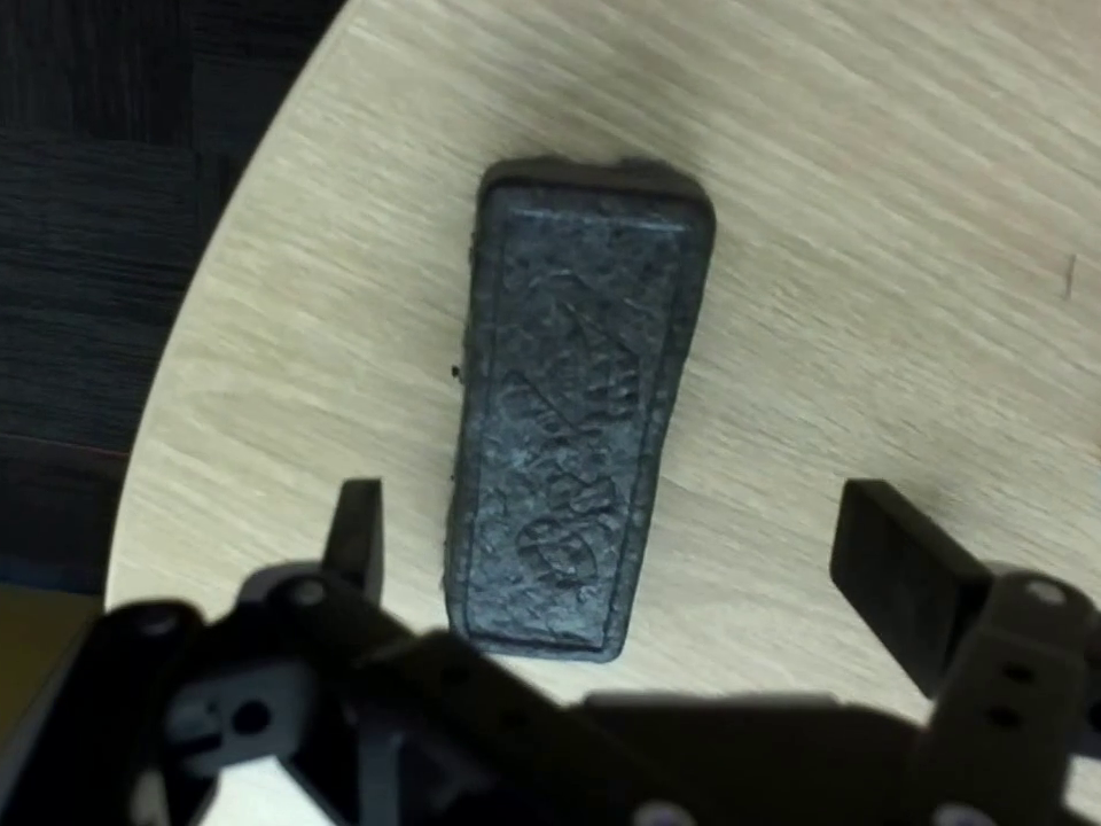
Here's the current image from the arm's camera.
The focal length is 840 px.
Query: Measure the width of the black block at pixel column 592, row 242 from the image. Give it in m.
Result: I'd say 0.046 m.
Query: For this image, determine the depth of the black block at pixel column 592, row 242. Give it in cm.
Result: 17.3 cm.
